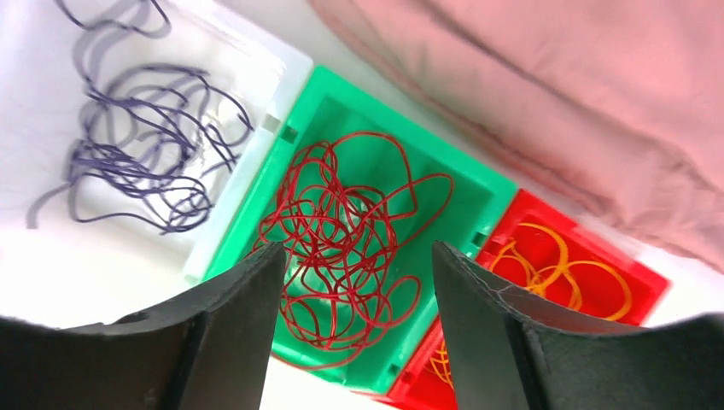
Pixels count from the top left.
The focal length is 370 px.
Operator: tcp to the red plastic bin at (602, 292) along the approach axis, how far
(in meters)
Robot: about 0.029 meters
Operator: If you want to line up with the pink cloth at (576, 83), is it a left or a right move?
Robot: right
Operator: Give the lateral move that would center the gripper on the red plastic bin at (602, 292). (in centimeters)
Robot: 16.4 centimeters to the right
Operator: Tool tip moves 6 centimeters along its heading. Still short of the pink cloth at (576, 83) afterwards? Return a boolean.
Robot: true
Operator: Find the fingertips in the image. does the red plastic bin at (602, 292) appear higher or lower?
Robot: lower
